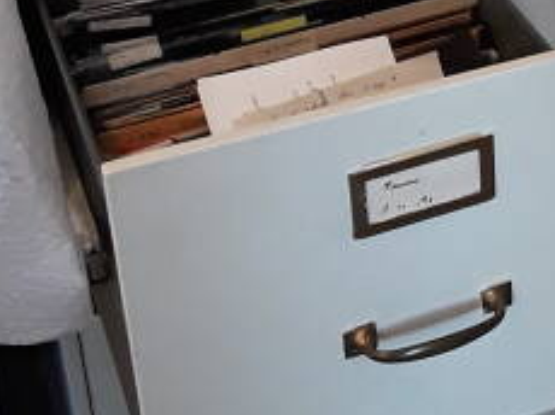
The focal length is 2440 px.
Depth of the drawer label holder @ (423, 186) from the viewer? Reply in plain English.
It's about 1.44 meters away.
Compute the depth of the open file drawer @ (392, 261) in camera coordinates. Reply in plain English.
That's 1.46 meters.
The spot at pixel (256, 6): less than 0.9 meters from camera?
no
